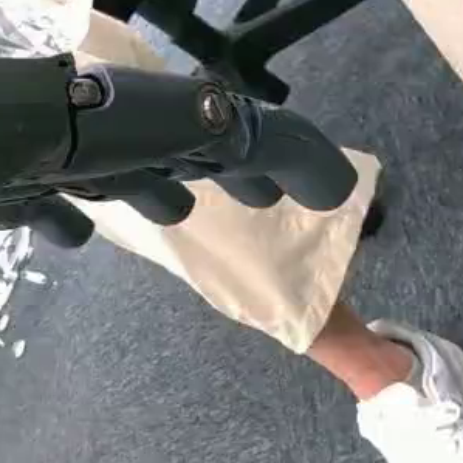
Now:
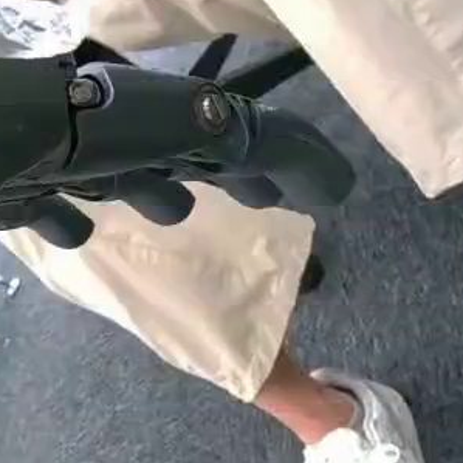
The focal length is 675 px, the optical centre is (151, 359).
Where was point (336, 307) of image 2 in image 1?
[396, 254]
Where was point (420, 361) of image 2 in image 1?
out of view
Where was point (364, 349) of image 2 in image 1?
[425, 300]
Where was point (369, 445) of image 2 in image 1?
[427, 401]
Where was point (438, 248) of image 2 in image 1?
out of view
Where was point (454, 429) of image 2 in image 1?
out of view
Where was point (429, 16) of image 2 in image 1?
out of view
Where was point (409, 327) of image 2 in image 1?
out of view
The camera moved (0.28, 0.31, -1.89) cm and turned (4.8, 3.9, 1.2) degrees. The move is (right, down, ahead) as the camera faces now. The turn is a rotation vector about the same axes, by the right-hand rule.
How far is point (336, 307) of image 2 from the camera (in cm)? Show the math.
Same point in image 1: (396, 254)
Lens distortion: small
Without the rotation = (396, 254) rotated by (-4.8, -3.9, -1.2) degrees = (342, 309)
Disparity in x = 342 − 336 = 6 px, too small to triangulate
Depth ≈ 88.2 cm
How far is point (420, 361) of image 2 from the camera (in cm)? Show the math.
Same point in image 1: out of view, so can't triangulate
Depth ≈ 74.9 cm
